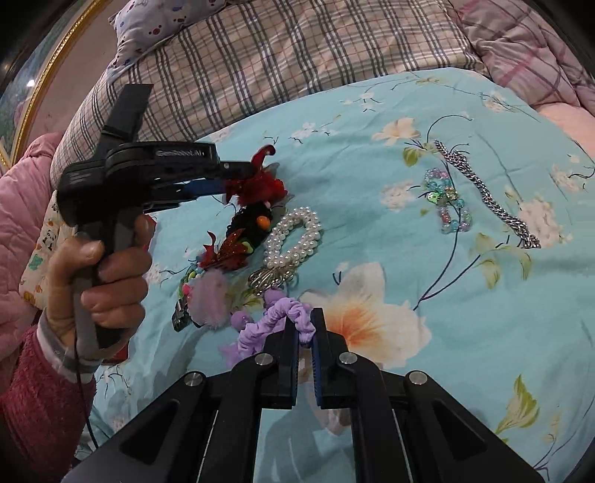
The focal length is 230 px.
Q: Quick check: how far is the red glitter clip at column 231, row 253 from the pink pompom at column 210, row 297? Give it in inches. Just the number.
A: 1.9
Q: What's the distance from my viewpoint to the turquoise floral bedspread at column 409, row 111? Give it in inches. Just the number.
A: 9.7
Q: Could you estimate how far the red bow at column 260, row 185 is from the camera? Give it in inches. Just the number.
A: 9.3
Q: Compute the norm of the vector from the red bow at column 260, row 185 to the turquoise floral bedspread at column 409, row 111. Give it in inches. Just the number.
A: 9.1
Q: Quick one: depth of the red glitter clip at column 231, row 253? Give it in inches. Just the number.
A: 8.5
